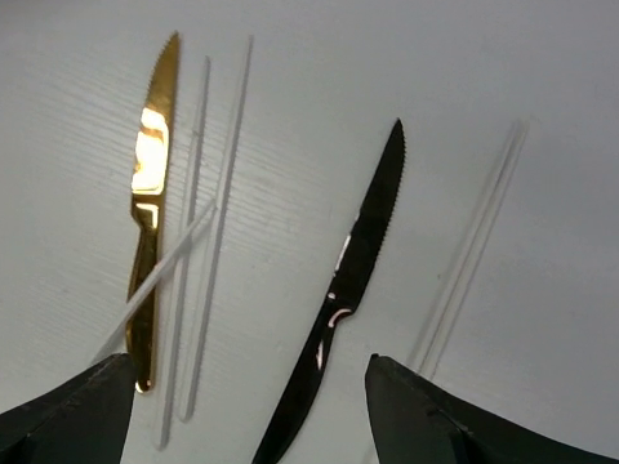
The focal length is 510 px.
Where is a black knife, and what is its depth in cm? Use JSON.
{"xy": [361, 246], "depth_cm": 28.6}
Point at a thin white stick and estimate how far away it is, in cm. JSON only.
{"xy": [213, 251], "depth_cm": 29.1}
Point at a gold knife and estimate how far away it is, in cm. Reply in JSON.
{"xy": [152, 150], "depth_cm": 30.3}
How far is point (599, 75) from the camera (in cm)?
29.3
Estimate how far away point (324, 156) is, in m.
0.30
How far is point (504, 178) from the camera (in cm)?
28.8
